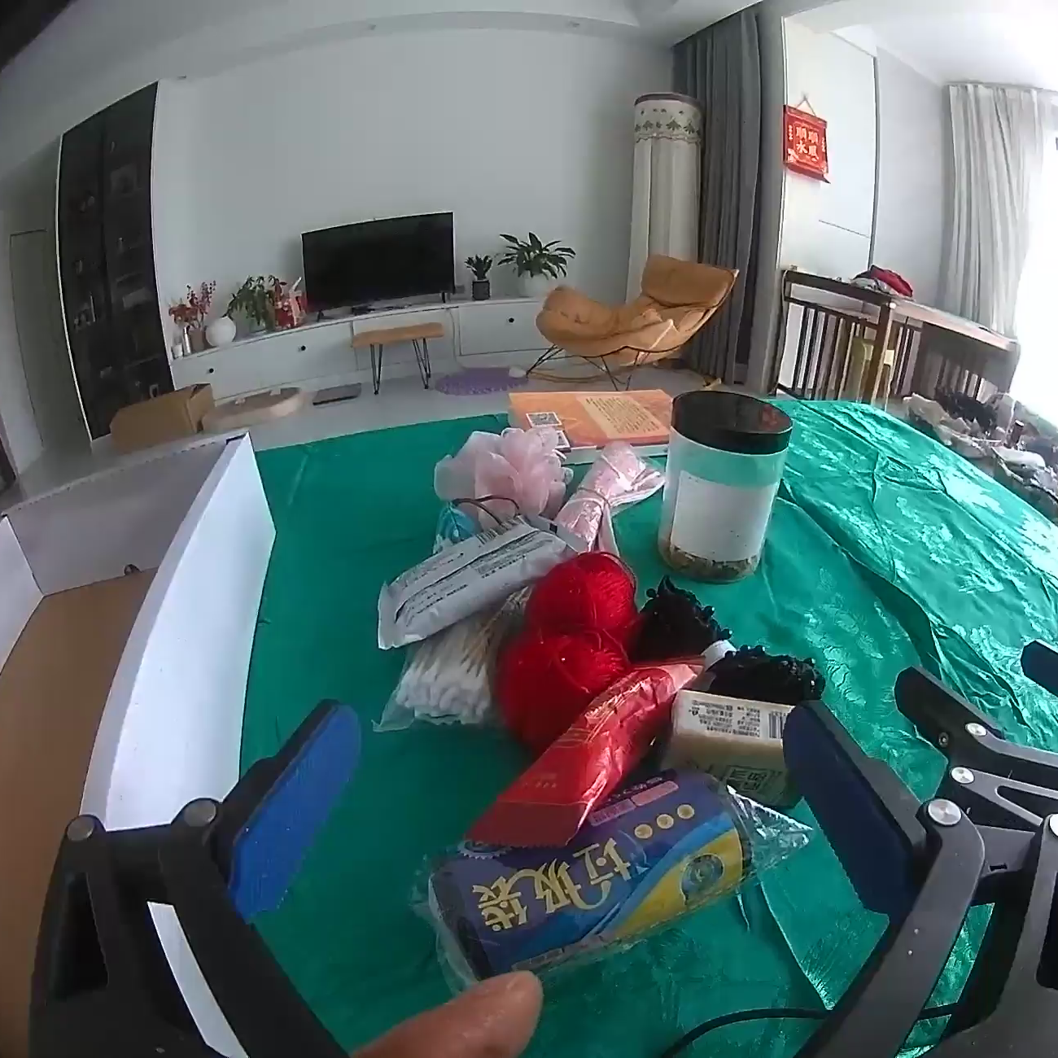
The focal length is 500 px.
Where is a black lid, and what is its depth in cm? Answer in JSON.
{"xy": [722, 420], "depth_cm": 28.9}
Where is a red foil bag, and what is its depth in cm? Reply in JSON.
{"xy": [550, 802], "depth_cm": 15.0}
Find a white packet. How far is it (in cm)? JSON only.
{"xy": [464, 578], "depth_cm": 27.1}
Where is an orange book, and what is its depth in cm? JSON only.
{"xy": [636, 417], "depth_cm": 53.1}
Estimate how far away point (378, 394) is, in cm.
229.6
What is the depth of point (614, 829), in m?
0.15
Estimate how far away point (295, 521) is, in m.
0.40
